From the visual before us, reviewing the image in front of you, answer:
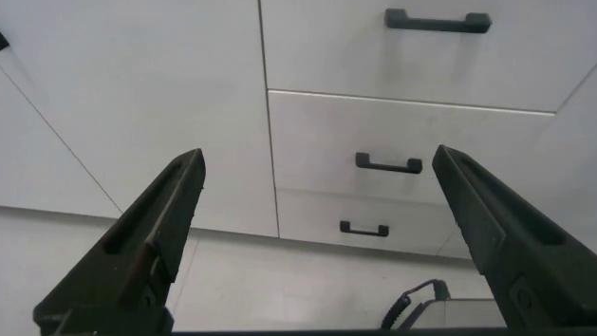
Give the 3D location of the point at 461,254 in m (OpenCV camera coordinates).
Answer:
(0.398, 0.213, 0.749)

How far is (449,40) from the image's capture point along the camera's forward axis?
1.139ft

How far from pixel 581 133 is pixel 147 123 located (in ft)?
2.140

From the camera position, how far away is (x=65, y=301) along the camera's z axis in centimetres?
6.6

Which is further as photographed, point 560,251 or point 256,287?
point 256,287

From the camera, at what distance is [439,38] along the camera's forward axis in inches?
13.64

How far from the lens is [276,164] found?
55.0 centimetres

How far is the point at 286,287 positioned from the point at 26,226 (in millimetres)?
788

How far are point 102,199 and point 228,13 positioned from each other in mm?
600

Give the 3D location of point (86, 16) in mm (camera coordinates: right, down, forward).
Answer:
(-254, -182, 368)

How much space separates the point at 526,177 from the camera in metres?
0.515

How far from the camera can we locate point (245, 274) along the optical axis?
817 mm

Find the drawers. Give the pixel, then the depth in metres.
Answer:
(412, 140), 0.472 metres

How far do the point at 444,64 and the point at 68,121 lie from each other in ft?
1.933

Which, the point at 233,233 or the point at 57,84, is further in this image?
the point at 233,233

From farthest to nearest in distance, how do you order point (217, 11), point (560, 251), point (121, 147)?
point (121, 147) → point (217, 11) → point (560, 251)

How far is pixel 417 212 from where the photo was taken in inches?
24.72

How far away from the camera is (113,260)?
7.6 centimetres
